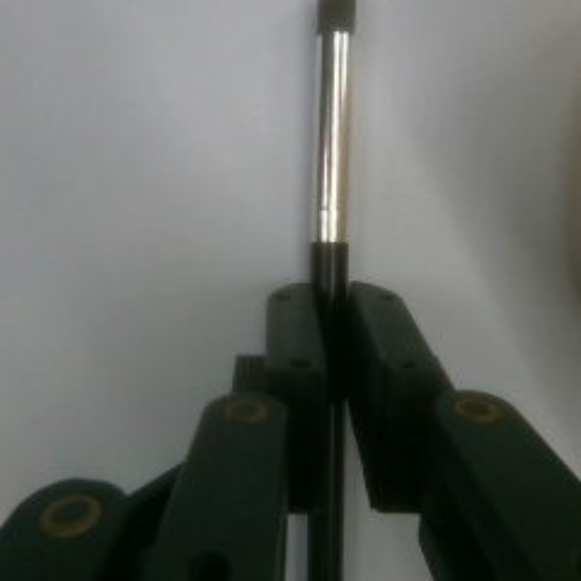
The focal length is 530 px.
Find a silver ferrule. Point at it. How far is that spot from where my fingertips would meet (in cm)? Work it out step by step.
Where the fingertips would meet: pixel (321, 321), depth ~ 11.2 cm
Silver ferrule: pixel (335, 114), depth ~ 10.7 cm
Forward = object depth - fingertip depth = 10.7 - 11.2 = -0.5 cm
Right of the fingertips ~ 0.2 cm
Down from the fingertips ~ -4.2 cm
Straight-line distance = sqrt(forward**2 + right**2 + down**2) = sqrt((-0.5)**2 + 0.2**2 + (-4.2)**2) = 4.2 cm
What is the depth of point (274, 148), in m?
0.111
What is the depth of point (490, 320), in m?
0.114
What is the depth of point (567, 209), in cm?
11.3
